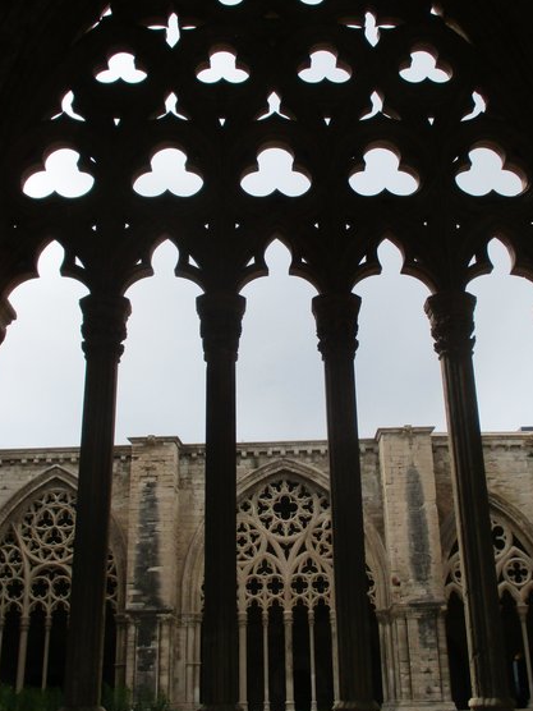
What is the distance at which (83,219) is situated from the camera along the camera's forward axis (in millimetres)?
5536

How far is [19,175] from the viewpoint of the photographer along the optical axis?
566cm

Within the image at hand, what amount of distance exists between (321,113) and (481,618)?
3599 millimetres

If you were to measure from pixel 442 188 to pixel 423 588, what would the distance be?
1304cm

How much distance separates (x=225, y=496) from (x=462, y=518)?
4.53 ft

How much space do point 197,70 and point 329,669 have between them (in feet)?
58.2

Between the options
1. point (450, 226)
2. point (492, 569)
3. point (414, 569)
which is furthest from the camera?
point (414, 569)

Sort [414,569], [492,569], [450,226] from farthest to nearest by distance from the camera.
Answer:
[414,569] > [450,226] > [492,569]

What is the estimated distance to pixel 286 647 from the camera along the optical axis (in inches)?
644

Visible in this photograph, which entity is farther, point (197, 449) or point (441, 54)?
point (197, 449)

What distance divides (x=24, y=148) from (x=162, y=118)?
3.26 ft

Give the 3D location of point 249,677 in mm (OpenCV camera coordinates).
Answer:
(-400, 7760, 19798)

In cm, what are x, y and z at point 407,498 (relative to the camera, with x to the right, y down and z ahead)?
(305, 309, 1778)

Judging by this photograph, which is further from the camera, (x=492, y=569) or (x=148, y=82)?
(x=148, y=82)

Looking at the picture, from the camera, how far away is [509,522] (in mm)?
17948

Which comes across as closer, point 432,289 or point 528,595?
point 432,289

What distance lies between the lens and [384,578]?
1752cm

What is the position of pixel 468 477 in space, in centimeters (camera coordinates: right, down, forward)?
(118, 72, 481)

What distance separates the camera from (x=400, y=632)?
1681cm

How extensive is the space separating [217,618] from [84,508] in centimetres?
99

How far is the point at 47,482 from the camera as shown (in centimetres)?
1857

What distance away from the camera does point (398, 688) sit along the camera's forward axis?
16.3 meters

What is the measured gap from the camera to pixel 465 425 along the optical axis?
4.94 metres
